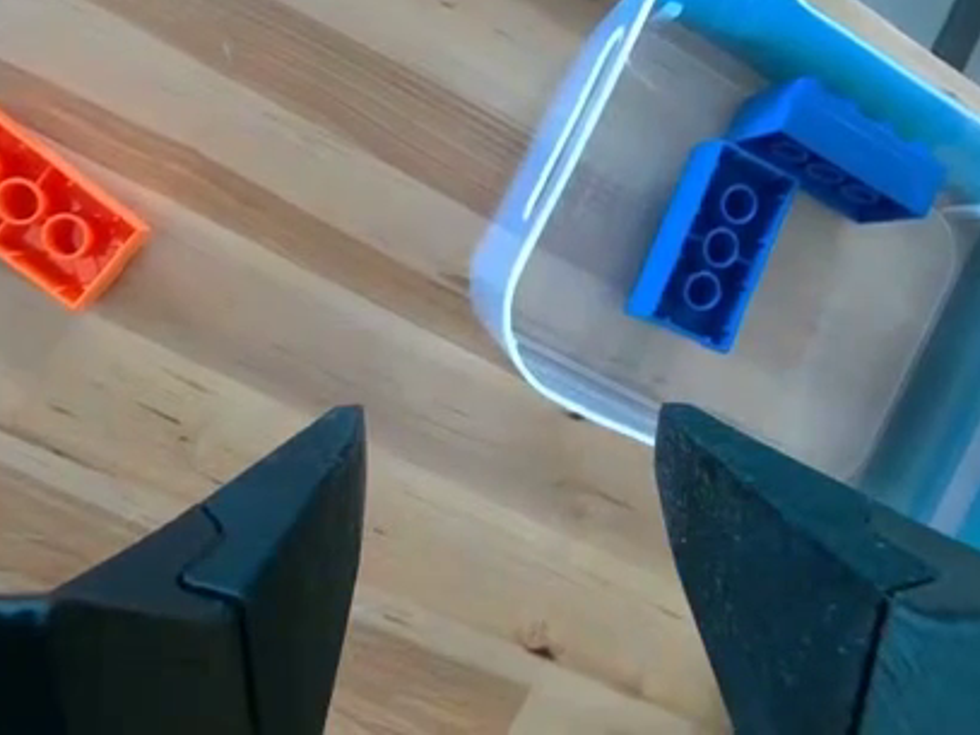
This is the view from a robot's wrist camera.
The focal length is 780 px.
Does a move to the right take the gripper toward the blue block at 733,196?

yes

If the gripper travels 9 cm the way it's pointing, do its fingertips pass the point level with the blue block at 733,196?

no

